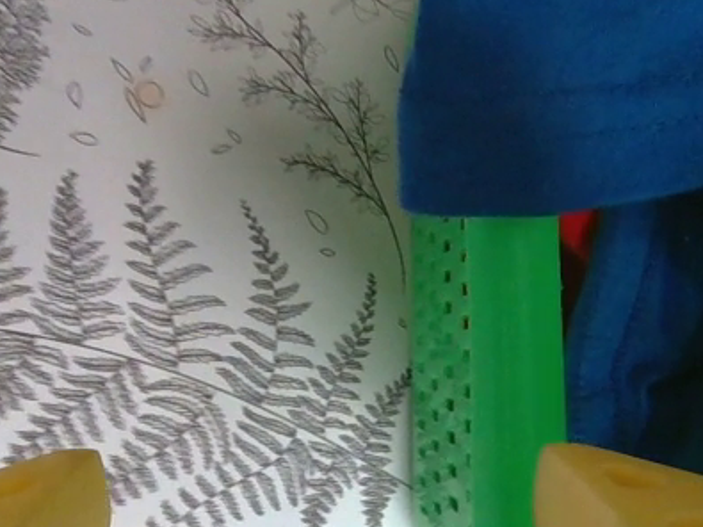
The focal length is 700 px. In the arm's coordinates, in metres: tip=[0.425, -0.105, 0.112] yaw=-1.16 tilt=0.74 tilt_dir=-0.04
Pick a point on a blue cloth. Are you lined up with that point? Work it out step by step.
Blue cloth: at (643, 48)
Where the gripper would land if it went straight down: (185, 424)
Offset right in the picture ~ 0.049 m
Offset up in the picture ~ 0.064 m
Picture right, in the arm's axes = (cos(yaw), sin(yaw)) = (cos(-1.16), sin(-1.16)) = (0.399, -0.917)
Picture up, in the arm's axes = (-sin(yaw), cos(yaw)) = (0.917, 0.399)
Move = offset right * picture right + offset up * picture up = 0.049 * (0.399, -0.917) + 0.064 * (0.917, 0.399) = (0.078, -0.019) m
Target = tip + move = (0.425, -0.105) + (0.078, -0.019) = (0.503, -0.124) m
Length of the move = sqrt(0.078**2 + (-0.019)**2) = 0.080 m
Lined up (within 0.02 m)? 0.080 >= 0.02, so no
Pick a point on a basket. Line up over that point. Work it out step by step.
Basket: at (488, 387)
Where the gripper would land if it went straight down: (185, 424)
Offset right in the picture ~ 0.031 m
Offset up in the picture ~ 0.012 m
Picture right, in the arm's axes = (cos(yaw), sin(yaw)) = (cos(-1.16), sin(-1.16)) = (0.399, -0.917)
Picture up, in the arm's axes = (-sin(yaw), cos(yaw)) = (0.917, 0.399)
Move = offset right * picture right + offset up * picture up = 0.031 * (0.399, -0.917) + 0.012 * (0.917, 0.399) = (0.023, -0.024) m
Target = tip + move = (0.425, -0.105) + (0.023, -0.024) = (0.448, -0.129) m
Length of the move = sqrt(0.023**2 + (-0.024)**2) = 0.033 m
Already lined up (within 0.02 m)? 0.033 >= 0.02, so no
